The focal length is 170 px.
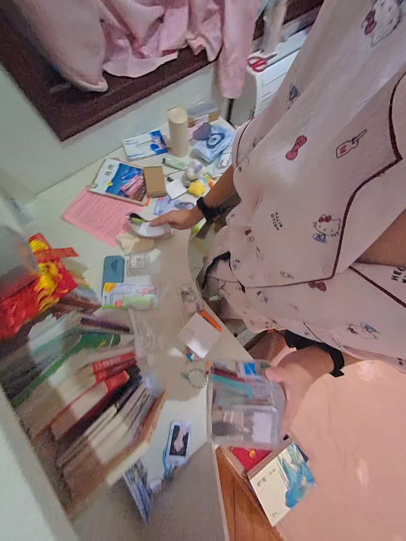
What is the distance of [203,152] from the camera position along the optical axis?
81.4 centimetres

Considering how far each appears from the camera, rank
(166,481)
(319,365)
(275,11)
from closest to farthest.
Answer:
(319,365), (166,481), (275,11)

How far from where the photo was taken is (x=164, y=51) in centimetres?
66.7

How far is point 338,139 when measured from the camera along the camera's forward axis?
0.463ft

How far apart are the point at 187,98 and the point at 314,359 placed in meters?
1.14

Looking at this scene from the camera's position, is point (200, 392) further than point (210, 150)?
No

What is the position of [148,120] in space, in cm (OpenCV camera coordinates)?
(-24.6, -67.5, 78.5)

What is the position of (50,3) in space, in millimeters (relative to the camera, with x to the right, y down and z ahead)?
(-388, -677, 443)

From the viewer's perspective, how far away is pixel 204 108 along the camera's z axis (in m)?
0.88

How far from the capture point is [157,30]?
65.6cm

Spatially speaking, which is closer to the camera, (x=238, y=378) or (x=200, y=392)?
(x=238, y=378)

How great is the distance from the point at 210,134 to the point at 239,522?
5.545 feet

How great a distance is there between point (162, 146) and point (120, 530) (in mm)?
1274

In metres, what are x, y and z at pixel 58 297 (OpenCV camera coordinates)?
(-0.320, 0.059, 0.387)

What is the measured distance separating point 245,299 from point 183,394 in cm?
41.3

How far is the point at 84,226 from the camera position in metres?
0.73

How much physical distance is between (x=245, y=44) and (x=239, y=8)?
0.12 m

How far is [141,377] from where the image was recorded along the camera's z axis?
0.59m

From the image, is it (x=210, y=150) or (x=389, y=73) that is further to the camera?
(x=210, y=150)

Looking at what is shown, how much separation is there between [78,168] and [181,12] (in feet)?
2.31

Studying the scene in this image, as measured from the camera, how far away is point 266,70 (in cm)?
89.3

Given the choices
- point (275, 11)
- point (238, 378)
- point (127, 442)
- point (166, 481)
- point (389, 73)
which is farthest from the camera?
point (275, 11)

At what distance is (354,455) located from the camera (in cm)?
88.1
